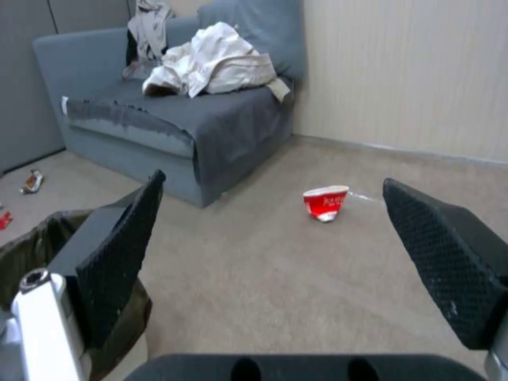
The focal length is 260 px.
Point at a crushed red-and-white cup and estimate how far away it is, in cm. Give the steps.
Position in the image: (323, 201)
Endpoints: (306, 208), (343, 201)
Span in pixels = sqrt((343 - 306)**2 + (208 - 201)**2) = 38 px
True span ~ 13.0 cm
Distance from the camera = focal length * true span / span in pixels = 260 * 13.0 / 38 = 88.9 cm
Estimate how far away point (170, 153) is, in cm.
105.2
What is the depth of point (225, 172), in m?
1.089
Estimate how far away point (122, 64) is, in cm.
184.6
